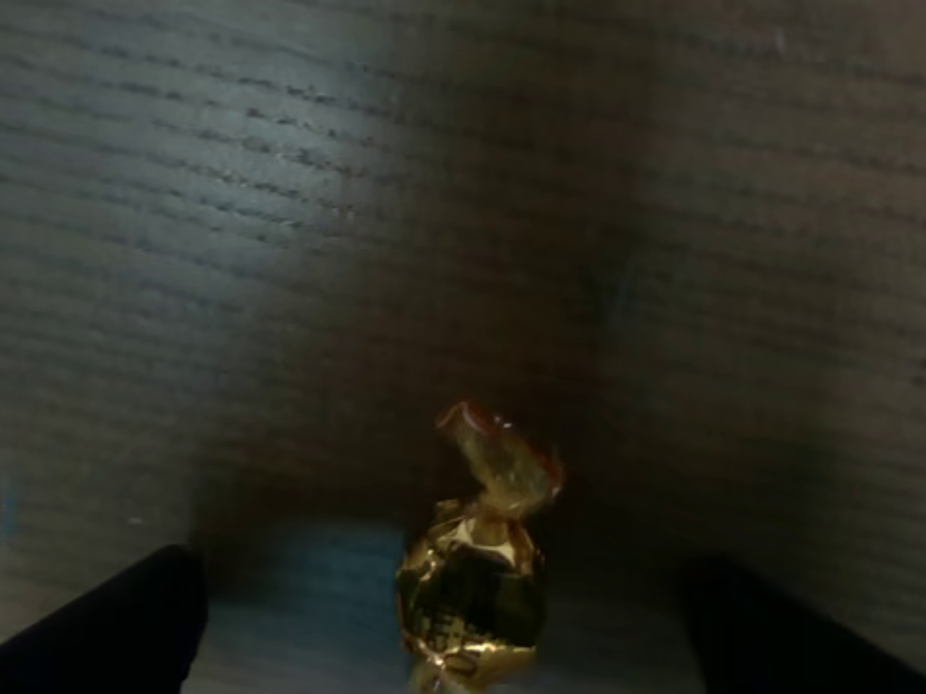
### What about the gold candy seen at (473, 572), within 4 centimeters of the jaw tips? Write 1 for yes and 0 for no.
1

